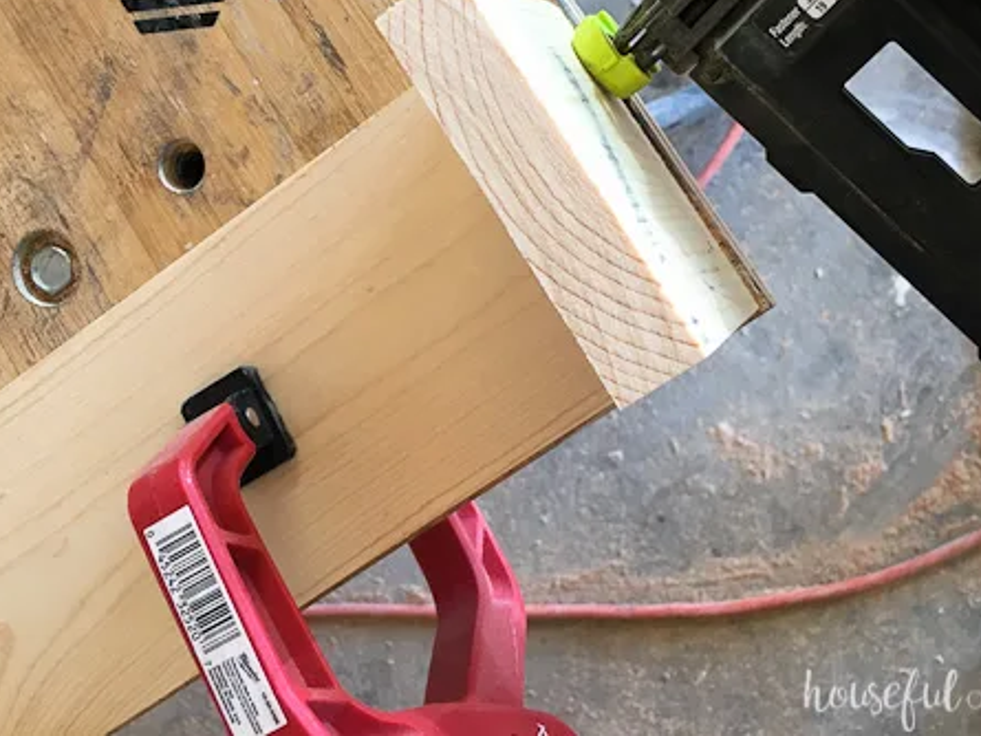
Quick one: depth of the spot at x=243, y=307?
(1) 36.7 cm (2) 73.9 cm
(1) 36.7 cm
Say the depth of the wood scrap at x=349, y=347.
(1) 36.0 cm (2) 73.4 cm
(1) 36.0 cm
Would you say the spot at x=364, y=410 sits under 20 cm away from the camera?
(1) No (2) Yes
(1) No
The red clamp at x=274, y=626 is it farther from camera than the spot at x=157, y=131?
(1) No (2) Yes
(1) No
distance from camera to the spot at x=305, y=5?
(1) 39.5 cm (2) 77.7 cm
(1) 39.5 cm
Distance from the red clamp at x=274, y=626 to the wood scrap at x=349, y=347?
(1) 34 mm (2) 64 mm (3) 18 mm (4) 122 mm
(2) 64 mm
